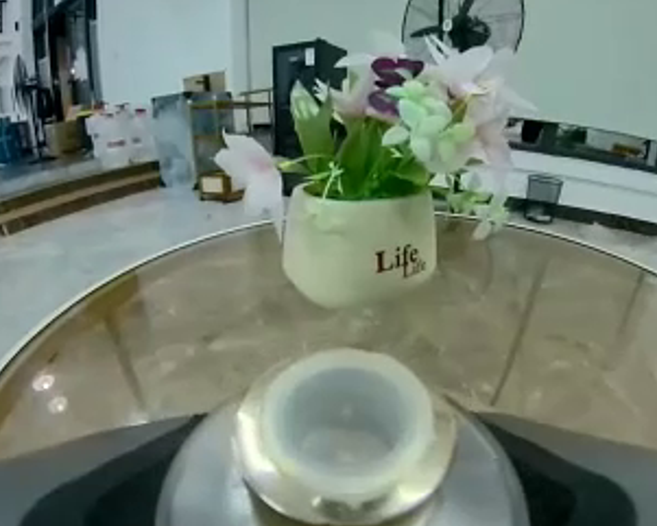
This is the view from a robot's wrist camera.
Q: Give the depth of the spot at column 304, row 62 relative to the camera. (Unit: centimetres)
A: 195.2 cm.
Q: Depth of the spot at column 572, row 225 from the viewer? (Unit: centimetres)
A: 186.1 cm.
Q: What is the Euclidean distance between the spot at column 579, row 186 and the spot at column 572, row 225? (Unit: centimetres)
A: 28.1 cm.
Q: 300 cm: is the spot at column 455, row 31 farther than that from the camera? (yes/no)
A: No.
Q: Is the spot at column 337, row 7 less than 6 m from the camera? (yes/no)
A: Yes.
